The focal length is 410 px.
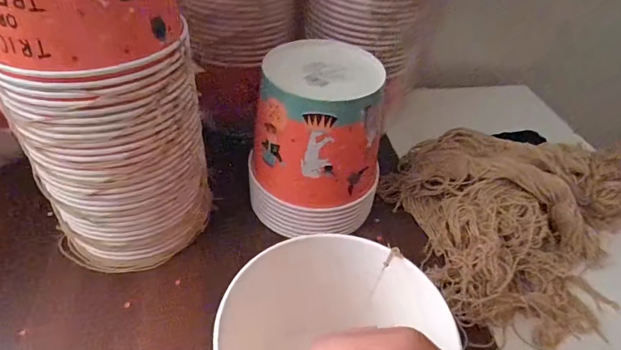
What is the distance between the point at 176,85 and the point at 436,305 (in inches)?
11.10

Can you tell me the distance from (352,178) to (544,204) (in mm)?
234

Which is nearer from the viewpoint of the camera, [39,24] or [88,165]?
[39,24]

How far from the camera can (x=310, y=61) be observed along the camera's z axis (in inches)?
17.26

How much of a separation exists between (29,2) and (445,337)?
0.364 meters

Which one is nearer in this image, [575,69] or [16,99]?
[16,99]

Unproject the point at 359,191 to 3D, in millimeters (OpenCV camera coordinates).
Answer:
(56, 19, 470)

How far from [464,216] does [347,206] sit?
13.9 cm

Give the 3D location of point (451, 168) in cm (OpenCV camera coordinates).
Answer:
(18.2, -0.8, 52.6)

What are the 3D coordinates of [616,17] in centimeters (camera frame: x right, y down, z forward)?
(52.2, -26.9, 69.3)

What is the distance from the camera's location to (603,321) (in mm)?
448

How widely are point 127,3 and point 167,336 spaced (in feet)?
1.007

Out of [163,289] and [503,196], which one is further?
[503,196]

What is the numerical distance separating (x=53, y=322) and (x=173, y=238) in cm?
13.5

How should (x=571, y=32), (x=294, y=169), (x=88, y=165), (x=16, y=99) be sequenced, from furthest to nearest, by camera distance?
1. (x=571, y=32)
2. (x=294, y=169)
3. (x=88, y=165)
4. (x=16, y=99)

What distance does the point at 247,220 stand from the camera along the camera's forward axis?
0.514 m

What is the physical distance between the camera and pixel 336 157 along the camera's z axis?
1.386ft

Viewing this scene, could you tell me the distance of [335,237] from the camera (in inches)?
12.69

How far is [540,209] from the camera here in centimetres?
47.6

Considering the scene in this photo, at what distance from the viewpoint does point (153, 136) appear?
0.364m

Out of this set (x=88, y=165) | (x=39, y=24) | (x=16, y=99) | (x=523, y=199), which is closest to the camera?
(x=39, y=24)

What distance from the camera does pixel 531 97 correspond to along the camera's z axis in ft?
2.847

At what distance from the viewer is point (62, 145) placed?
351 mm
